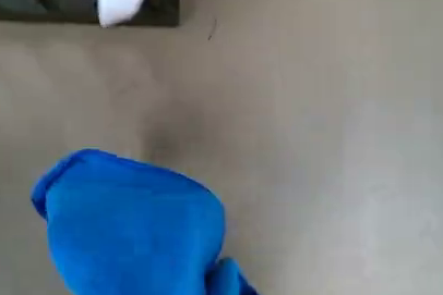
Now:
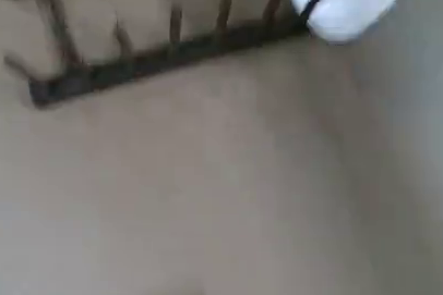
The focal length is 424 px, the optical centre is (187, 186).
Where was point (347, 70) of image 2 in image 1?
[163, 74]
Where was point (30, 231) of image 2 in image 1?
out of view
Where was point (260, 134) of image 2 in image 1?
[31, 121]
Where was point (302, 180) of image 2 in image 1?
hidden
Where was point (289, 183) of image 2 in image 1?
hidden
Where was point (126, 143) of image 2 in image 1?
out of view
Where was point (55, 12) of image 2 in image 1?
out of view
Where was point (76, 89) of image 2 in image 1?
out of view
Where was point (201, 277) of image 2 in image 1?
out of view
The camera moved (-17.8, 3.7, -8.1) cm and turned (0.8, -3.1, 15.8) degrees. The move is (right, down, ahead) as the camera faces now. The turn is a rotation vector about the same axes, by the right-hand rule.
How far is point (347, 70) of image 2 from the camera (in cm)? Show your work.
In image 1: (163, 74)
Lens distortion: small
Without the rotation = (163, 74) rotated by (-0.8, 3.1, -15.8) degrees = (157, 88)
Parallax in x = 157 - 347 = -190 px
Pixels from centre = 157 - 187 = -30 px
Depth = (focal length · move right - pixels from centre · move ahead) / parallax = (424 · (-17.8) - (-30) · (-8.1)) / (-190) = (-7547.2 - 243) / (-190) = -7790.2 / (-190) = 41.0 cm
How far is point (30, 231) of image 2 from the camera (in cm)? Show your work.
In image 1: out of view, so can't triangulate
Estimated depth ≈ 39.7 cm
